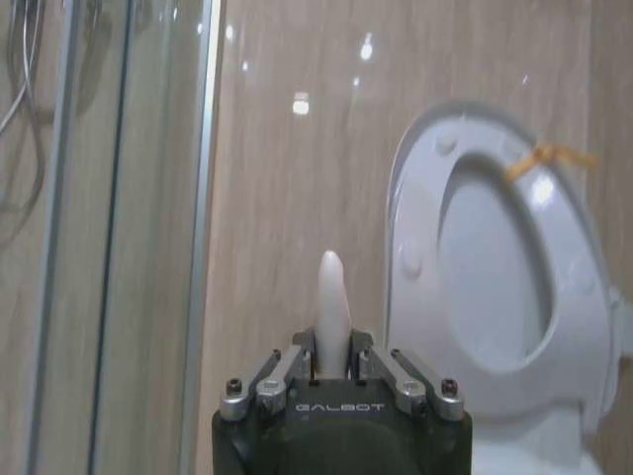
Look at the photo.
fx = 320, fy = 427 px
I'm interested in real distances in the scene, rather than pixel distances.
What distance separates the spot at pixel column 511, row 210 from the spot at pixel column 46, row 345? 77.1 cm
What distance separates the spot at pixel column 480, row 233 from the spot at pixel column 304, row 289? 44.7 cm
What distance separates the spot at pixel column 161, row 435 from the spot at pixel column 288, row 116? 69.8 cm
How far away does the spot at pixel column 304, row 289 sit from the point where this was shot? 86.9 cm
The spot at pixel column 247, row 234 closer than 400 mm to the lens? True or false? false
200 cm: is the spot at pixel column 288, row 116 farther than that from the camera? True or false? false
